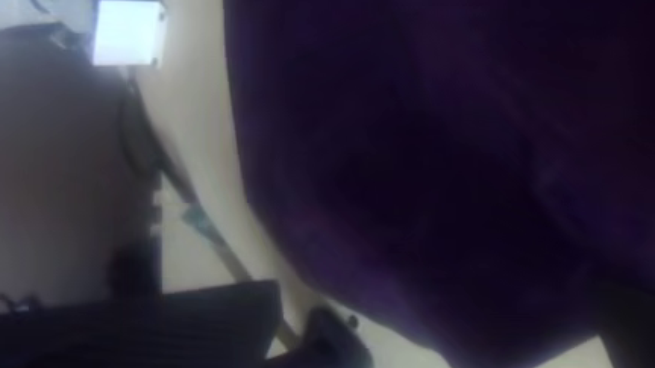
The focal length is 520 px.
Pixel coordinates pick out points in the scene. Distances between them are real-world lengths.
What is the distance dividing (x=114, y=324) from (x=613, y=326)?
0.300 feet

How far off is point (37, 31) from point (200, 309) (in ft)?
1.27

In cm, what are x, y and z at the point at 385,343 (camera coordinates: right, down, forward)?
(2.4, 6.9, 21.9)

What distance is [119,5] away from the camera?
39.4 centimetres

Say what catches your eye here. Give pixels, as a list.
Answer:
- cloth (561, 117)

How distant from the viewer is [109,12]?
394 millimetres

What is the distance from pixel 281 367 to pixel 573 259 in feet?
0.50

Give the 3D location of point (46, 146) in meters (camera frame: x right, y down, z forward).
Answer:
(-0.801, -0.094, 1.310)

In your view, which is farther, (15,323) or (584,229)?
(584,229)

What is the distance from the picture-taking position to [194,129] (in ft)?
1.20

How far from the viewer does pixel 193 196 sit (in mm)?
381

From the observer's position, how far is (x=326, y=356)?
24.0 cm

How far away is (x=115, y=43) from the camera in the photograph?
16.18 inches

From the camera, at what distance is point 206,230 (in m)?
0.36

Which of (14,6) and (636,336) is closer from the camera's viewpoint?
(636,336)

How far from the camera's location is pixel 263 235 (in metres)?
0.29

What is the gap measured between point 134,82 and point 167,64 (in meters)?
0.10

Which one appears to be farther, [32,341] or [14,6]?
[14,6]
